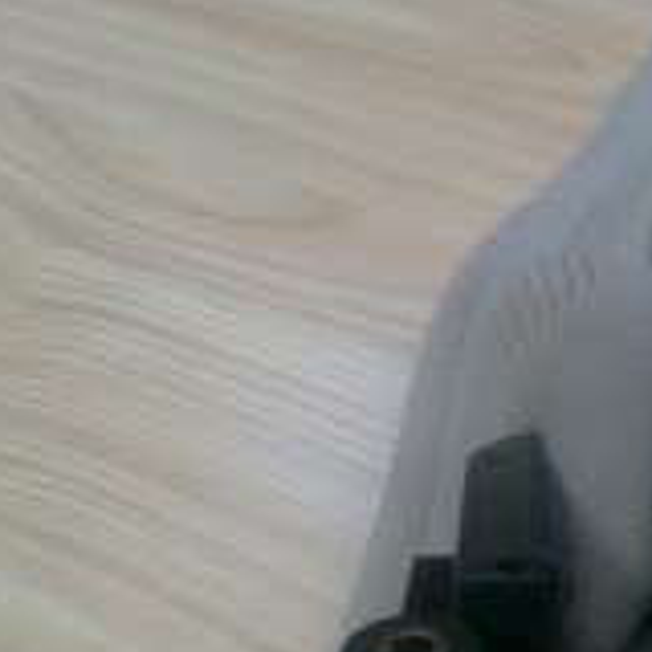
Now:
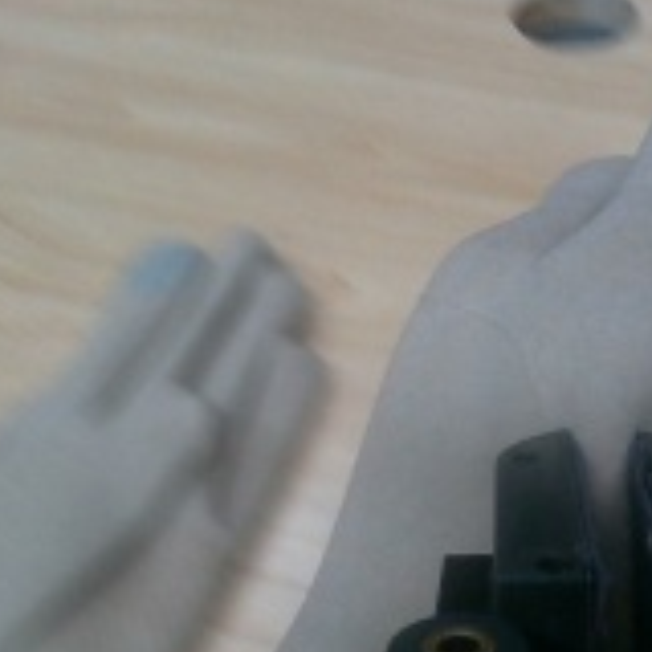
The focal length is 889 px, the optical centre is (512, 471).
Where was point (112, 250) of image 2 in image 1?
[181, 183]
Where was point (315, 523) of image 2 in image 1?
out of view
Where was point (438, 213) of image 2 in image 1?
out of view
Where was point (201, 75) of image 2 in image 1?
out of view
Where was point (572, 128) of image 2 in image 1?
out of view
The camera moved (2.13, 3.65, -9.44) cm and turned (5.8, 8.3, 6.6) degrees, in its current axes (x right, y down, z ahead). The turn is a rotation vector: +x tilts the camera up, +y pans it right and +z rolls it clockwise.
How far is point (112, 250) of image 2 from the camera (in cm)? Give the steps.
Same point in image 1: (181, 183)
Lens distortion: small
With the camera's turn undone = (181, 183) rotated by (-5.8, -8.3, -6.6) degrees = (8, 312)
Parallax in x = 8 - 112 = -104 px
Pixels from centre = 8 - 512 = -504 px
Depth = (focal length * move right - pixels from centre * move ahead) / parallax = (889 * 2.13 - (-504) * (-9.44)) / (-104) = (1893.57 - 4757.76) / (-104) = -2864.19 / (-104) = 27.5 cm
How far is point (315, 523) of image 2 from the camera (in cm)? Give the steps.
Same point in image 1: out of view, so can't triangulate
Depth ~ 22.1 cm
